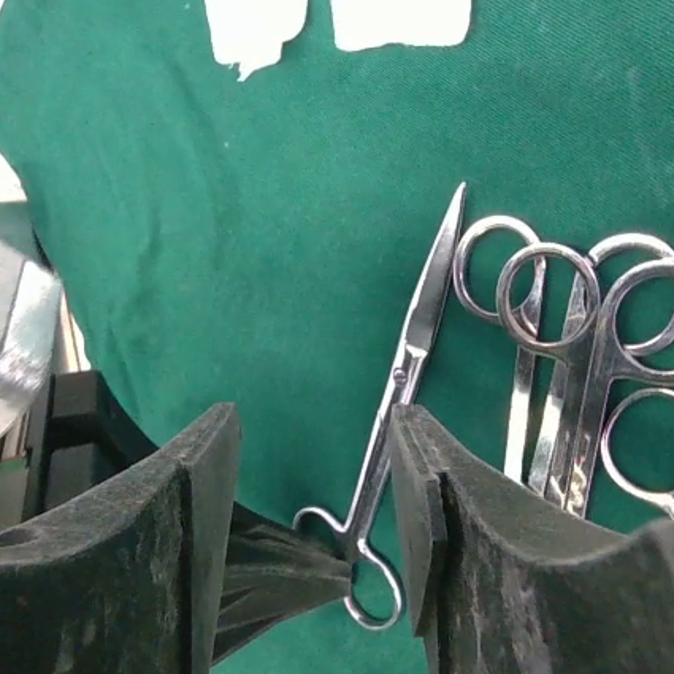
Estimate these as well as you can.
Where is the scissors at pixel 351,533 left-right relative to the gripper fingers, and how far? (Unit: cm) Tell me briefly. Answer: About 1.0 cm to the right.
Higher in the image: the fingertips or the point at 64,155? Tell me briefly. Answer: In the image, the point at 64,155 appears higher than the fingertips.
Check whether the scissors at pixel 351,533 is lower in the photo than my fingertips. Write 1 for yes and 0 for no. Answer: 1.
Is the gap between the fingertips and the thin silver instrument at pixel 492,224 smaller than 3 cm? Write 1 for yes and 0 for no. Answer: 0
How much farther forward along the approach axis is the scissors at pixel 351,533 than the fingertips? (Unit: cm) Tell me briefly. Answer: Approximately 0.8 cm.
